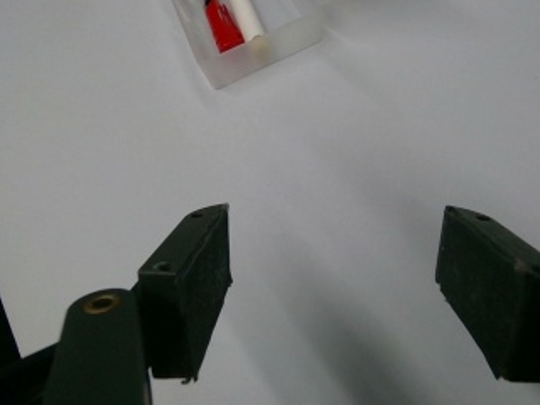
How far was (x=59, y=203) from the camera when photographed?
206 millimetres

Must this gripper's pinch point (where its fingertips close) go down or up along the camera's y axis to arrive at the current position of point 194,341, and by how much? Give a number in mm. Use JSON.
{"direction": "down", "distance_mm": 22}

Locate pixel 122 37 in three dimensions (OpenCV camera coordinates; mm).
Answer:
(-101, -114, 261)

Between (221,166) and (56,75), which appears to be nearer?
(221,166)

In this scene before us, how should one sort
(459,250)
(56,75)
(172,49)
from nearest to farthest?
1. (459,250)
2. (172,49)
3. (56,75)

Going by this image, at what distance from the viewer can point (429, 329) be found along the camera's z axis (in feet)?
0.427

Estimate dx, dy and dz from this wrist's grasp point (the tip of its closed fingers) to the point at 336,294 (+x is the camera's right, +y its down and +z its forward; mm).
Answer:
(9, 30, 34)

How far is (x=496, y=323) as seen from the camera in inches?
2.81

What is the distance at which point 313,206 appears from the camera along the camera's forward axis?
0.164 m

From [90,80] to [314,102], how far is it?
0.506 ft

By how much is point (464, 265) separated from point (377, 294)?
0.060 metres

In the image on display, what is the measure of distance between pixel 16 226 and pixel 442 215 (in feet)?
0.709

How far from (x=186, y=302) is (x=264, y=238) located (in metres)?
0.094

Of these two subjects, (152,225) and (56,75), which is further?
(56,75)

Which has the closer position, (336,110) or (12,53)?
(336,110)

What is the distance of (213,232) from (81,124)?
184 mm

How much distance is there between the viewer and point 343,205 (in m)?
0.161

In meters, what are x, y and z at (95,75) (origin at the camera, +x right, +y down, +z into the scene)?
(-0.114, -0.084, 0.249)

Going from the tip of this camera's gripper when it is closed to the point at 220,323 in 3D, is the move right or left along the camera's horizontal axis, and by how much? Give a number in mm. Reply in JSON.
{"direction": "left", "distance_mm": 38}

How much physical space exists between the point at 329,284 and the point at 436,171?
0.068m

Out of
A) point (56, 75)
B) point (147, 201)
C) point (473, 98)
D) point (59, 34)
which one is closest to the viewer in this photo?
point (473, 98)

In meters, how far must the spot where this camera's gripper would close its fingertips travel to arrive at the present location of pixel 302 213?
0.053

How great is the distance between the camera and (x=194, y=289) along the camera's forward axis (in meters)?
0.075

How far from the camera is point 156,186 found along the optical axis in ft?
0.635

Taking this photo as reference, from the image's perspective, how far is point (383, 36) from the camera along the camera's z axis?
0.199 meters

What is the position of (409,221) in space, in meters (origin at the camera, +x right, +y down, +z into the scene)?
(0.058, 0.008, 0.150)

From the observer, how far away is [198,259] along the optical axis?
0.254ft
